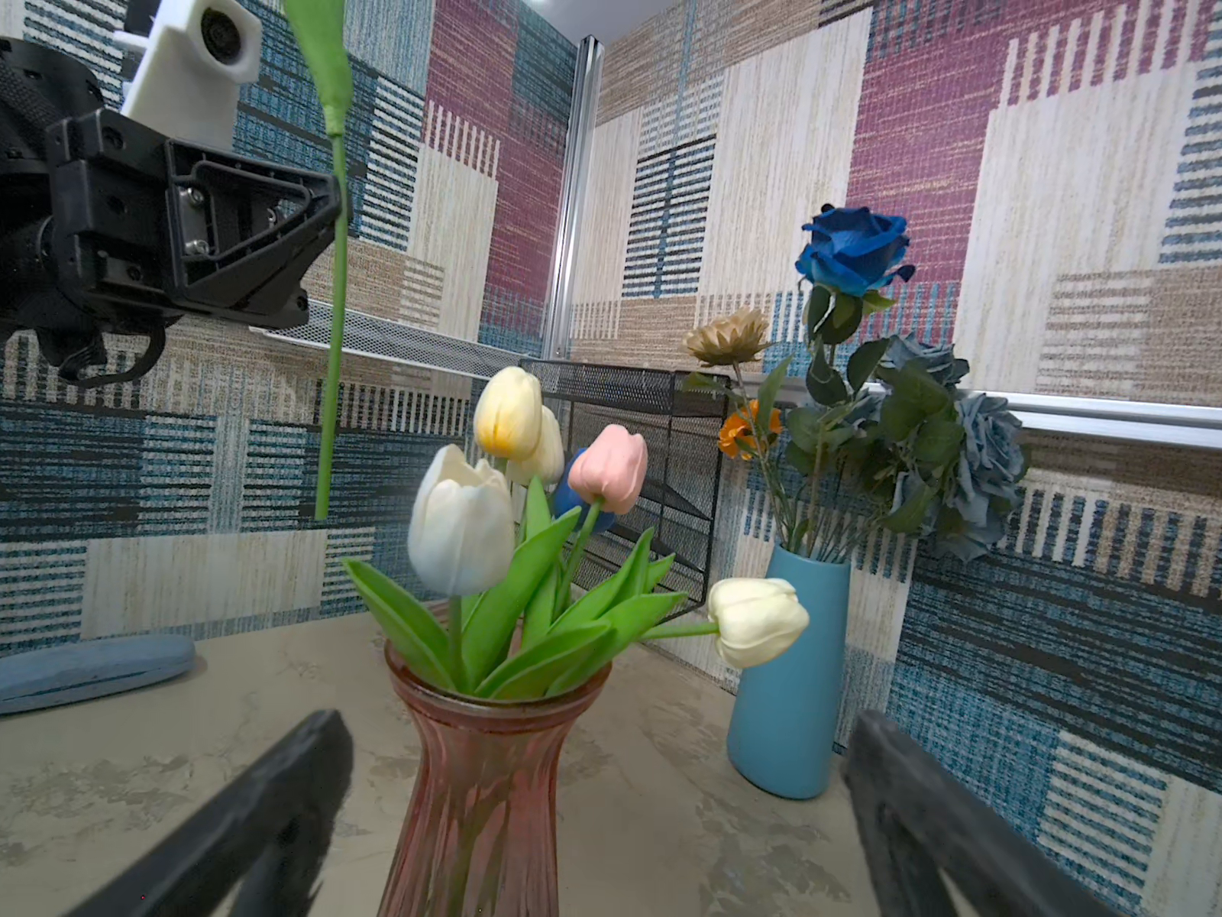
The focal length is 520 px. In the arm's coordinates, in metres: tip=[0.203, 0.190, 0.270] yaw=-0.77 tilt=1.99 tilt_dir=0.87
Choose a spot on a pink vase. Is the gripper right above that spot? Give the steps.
Pink vase: pixel (475, 848)
Spot straight below the gripper: below the image
Error right in the image ~ -0.032 m
Error up in the image ~ 0.109 m
Image right, in the arm's axes = (cos(yaw), sin(yaw)) = (cos(-0.77), sin(-0.77)) = (0.718, -0.696)
Image up, in the arm's axes = (-sin(yaw), cos(yaw)) = (0.696, 0.718)
Move = error right * image right + error up * image up = -0.032 * (0.718, -0.696) + 0.109 * (0.696, 0.718) = (0.053, 0.101) m
New position = tip + move = (0.203, 0.190) + (0.053, 0.101) = (0.256, 0.291) m
Distance to move = sqrt(0.053**2 + 0.101**2) = 0.114 m
Lined up (within 0.02 m)? 0.114 >= 0.02, so no
